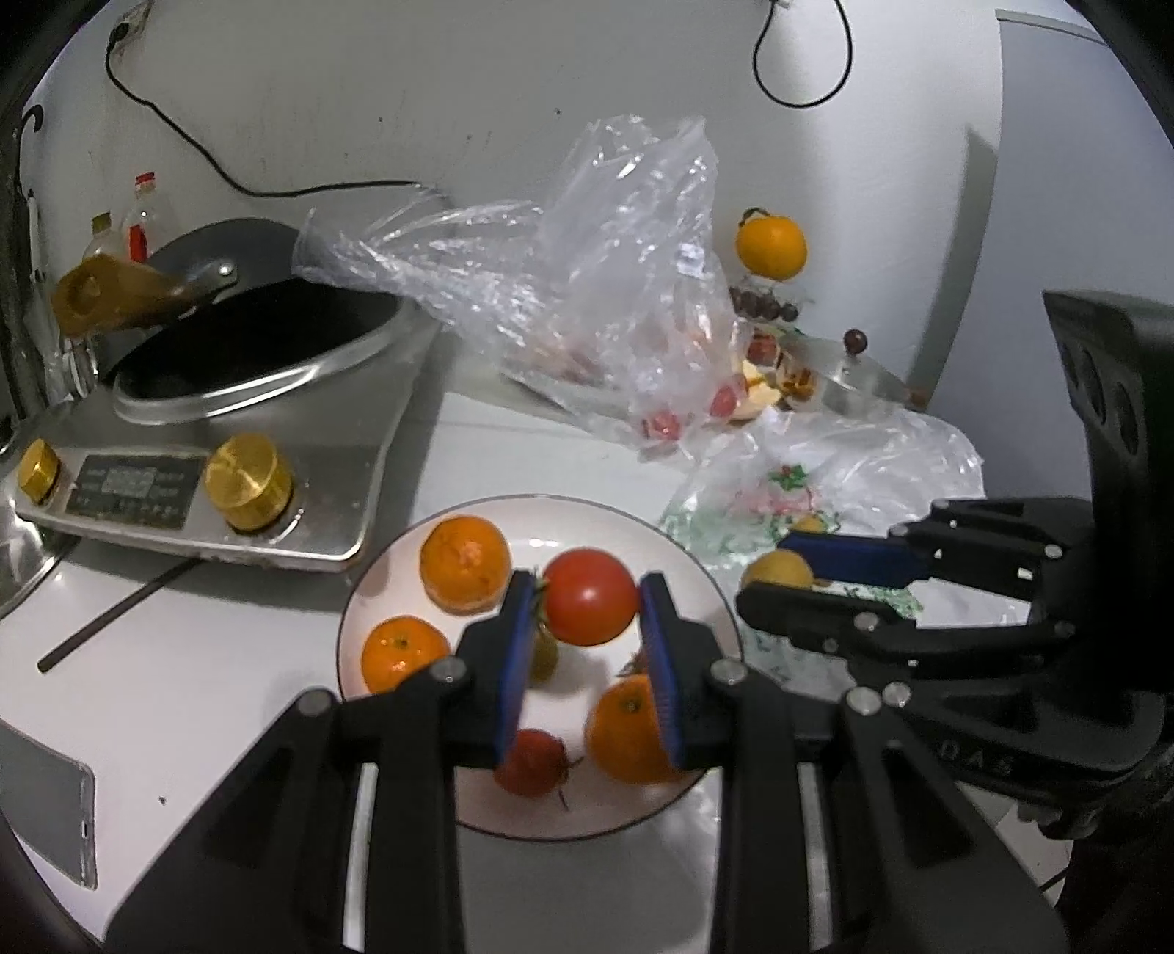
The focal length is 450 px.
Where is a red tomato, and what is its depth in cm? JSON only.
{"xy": [588, 594], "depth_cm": 11.0}
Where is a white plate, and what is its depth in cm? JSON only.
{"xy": [540, 528], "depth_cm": 24.6}
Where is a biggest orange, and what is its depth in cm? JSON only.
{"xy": [621, 733], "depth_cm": 13.8}
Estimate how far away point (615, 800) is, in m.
0.134
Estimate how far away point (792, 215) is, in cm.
57.2
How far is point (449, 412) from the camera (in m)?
0.375
